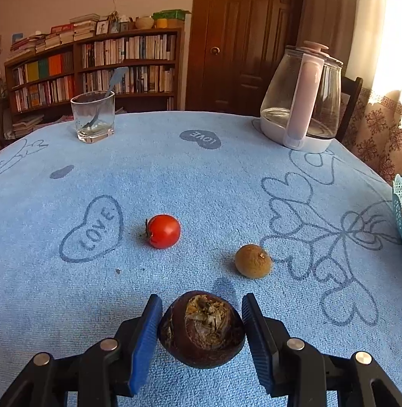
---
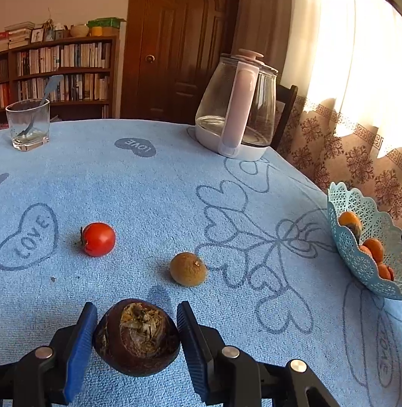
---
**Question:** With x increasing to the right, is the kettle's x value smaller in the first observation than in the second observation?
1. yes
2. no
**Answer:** 2

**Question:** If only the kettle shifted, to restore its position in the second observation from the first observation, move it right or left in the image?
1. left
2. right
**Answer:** 1

